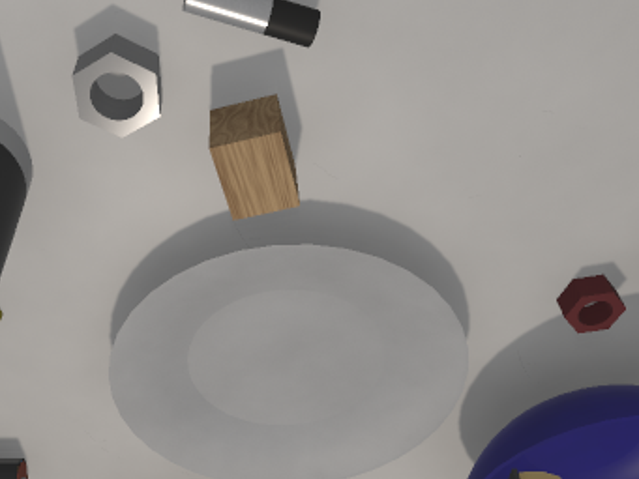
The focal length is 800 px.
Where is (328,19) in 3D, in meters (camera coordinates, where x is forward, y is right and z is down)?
(0.315, 0.003, -0.085)

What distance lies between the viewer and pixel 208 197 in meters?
0.361

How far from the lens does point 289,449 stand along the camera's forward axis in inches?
18.32

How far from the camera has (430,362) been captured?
42.3 cm

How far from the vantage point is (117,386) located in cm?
40.8

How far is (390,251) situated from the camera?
0.391 metres

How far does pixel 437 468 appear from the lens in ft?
1.657

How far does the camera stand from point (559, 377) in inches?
18.07

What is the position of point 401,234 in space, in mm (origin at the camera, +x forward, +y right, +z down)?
(385, 38, -2)

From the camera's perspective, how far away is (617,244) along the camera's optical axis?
15.79 inches

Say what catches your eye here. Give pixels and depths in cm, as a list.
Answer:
- bowl (628, 478): 51.1 cm
- battery (250, 10): 29.5 cm
- block (253, 158): 31.5 cm
- plate (289, 365): 43.0 cm
- nut (109, 107): 31.9 cm
